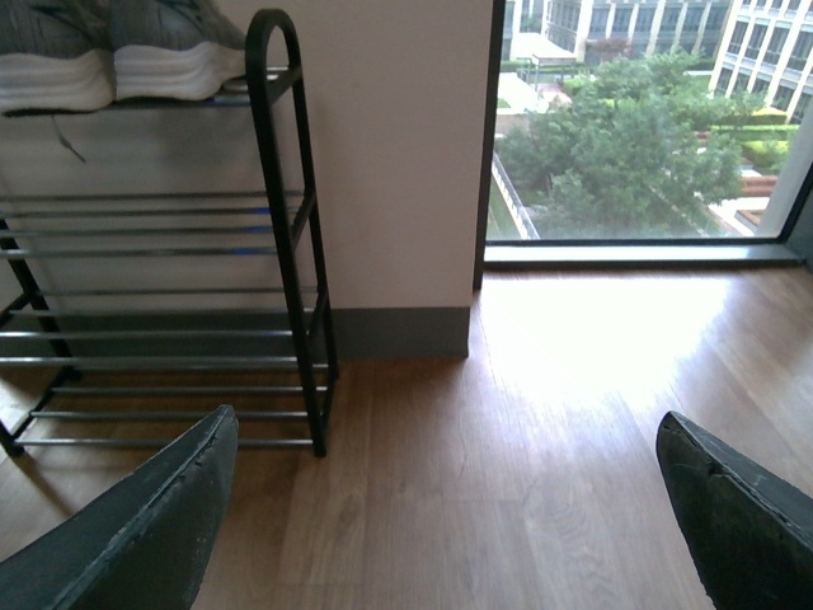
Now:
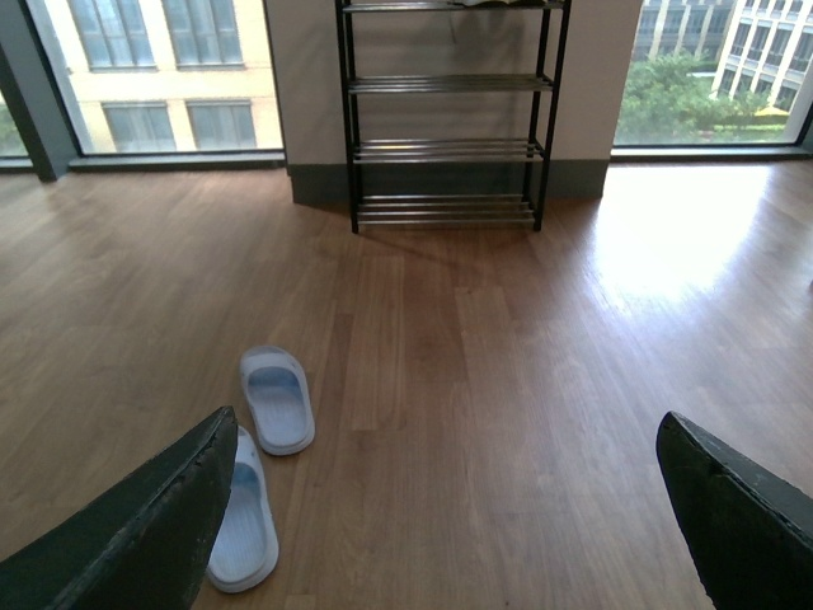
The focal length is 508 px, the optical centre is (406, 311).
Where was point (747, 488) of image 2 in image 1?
on the gripper
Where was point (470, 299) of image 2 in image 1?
hidden
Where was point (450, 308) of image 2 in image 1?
hidden
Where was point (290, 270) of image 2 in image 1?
hidden
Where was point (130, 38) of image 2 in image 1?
hidden
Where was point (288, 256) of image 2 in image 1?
hidden
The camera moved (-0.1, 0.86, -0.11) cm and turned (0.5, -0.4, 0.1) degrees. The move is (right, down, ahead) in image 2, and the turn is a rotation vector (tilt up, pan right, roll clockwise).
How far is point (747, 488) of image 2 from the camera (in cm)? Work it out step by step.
Match in image 1: it moves with the camera, so can't triangulate
Depth by eye: about 7.6 cm
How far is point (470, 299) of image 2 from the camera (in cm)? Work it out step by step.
Match in image 1: hidden, so can't triangulate
Depth by eye: about 107.5 cm
